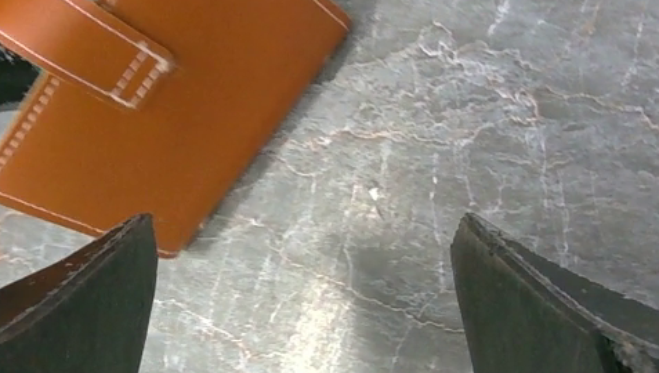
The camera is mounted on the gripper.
Which one is closer to the lens, the point at 598,323 or the point at 173,60, in this image?
the point at 598,323
What depth would a depth sensor at the camera report for the point at 260,109? Report lengths in inches.
~7.6 in
depth from camera for the point at 482,49
Report lengths in inches.
~7.4 in
What depth does the camera see the point at 350,336 at? Report lengths in inches.
~7.7 in
i need the depth for the point at 76,333
Report lengths in inches.
~3.8 in
Estimate the camera's range to the point at 609,299. Report lengths in inches.
~3.7 in
how far the point at 482,49 from the point at 173,60
Report lengths in inches.
~3.7 in
